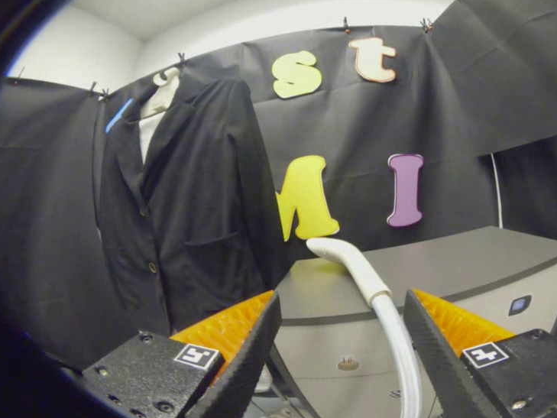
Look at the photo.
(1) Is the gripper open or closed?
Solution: The gripper is open, with a clear gap between its two fingers.
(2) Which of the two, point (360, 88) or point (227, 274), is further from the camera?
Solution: Point (360, 88)
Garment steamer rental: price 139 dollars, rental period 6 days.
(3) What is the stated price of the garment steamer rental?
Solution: The stated price of the rental is 139 dollars.
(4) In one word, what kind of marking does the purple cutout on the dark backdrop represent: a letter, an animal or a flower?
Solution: Letter
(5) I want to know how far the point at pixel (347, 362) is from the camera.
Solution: Around 283 mm
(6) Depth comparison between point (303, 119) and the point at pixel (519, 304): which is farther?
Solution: Point (303, 119)
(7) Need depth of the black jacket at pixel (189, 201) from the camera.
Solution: Around 441 mm
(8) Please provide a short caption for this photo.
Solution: A gripper faces a hanging dark jacket and a pale, curved-headed device with a hose, in front of a black backdrop with colourful letters.
